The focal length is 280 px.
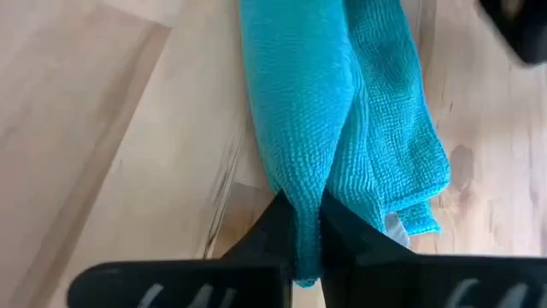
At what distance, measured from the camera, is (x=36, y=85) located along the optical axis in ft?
0.28

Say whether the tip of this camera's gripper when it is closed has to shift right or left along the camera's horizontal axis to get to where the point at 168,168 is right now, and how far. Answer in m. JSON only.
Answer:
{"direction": "left", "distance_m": 0.046}

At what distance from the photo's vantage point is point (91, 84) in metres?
0.09

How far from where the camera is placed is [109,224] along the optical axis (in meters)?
0.08

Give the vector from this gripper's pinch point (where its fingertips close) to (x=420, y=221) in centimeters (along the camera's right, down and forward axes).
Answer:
(4.7, 0.8, 0.2)

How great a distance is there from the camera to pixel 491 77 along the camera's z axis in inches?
5.55

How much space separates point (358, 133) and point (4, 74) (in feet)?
0.38

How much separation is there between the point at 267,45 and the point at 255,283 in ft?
0.30

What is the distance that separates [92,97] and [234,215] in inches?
2.36

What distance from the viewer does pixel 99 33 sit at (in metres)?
0.09

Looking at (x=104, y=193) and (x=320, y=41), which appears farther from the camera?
(x=320, y=41)

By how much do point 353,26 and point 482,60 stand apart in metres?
0.07

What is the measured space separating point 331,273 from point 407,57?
9.9 centimetres

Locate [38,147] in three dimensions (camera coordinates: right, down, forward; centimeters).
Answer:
(-7.1, -0.2, 8.2)

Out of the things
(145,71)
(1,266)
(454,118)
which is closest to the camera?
(1,266)

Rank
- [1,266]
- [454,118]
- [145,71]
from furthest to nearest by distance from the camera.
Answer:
[454,118]
[145,71]
[1,266]

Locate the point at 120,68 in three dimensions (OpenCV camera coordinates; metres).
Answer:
(-0.053, -0.029, 0.093)

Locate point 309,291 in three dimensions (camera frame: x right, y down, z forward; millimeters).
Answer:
(11, 47, 95)

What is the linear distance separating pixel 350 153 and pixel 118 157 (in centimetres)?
8.0

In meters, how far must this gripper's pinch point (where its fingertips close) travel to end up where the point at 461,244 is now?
0.07

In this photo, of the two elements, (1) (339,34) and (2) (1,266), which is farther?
(1) (339,34)

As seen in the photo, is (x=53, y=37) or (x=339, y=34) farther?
(x=339, y=34)

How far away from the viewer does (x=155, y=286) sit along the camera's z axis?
0.04 meters

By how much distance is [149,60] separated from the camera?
0.10 m

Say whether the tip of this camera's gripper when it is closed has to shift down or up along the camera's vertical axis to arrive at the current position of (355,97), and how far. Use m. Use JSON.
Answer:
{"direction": "up", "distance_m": 0.042}

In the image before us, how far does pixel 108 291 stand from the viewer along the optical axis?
0.04 metres

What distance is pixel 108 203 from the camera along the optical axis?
0.279ft
